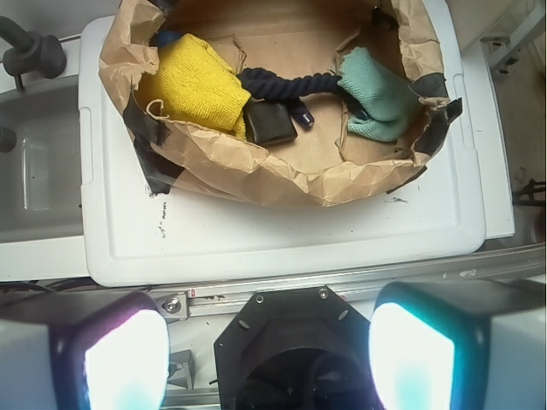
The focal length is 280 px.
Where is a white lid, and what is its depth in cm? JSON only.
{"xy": [282, 231], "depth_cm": 27.4}
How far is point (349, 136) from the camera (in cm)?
28.5
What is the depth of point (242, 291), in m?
0.27
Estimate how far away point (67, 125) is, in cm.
29.6
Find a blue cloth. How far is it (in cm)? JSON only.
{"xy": [376, 95], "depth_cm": 26.0}
